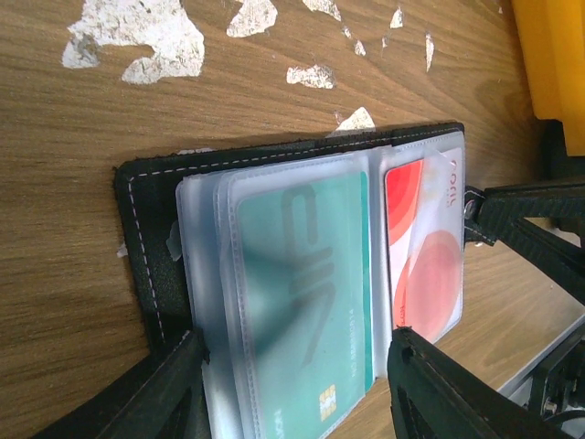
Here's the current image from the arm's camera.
Which vertical direction in the image takes the gripper away from the orange bin at <551, 25>, down or up? Answer in JSON.
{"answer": "down"}

Does pushing the gripper 6 cm ahead make its fingertips overshoot the orange bin at <551, 25>? Answer in JSON.
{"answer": false}

Does a leftward translation of the gripper move it away from the orange bin at <551, 25>? Answer in JSON.
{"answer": true}

Toward the teal credit card at <303, 233>: does the orange bin at <551, 25> go closer to the camera or farther from the camera? Answer in JSON.
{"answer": "closer"}

In the wrist camera image, which vertical direction is the orange bin at <551, 25> from the teal credit card at <303, 233>? Reply with down or up. Answer in JSON.
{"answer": "up"}

in the image, relative to the teal credit card at <303, 233>, is the orange bin at <551, 25> left or right? Answer in JSON.
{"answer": "right"}

